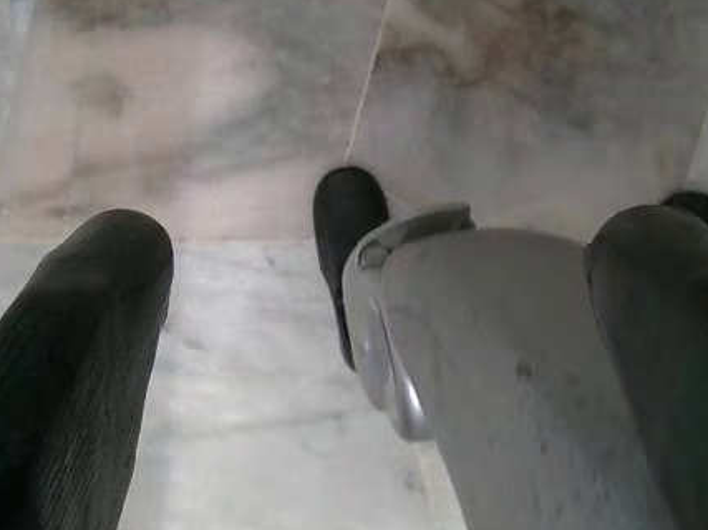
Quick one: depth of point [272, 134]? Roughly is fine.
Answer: Approx. 60 cm
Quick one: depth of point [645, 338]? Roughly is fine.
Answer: Approx. 9 cm
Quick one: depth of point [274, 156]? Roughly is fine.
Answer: Approx. 60 cm
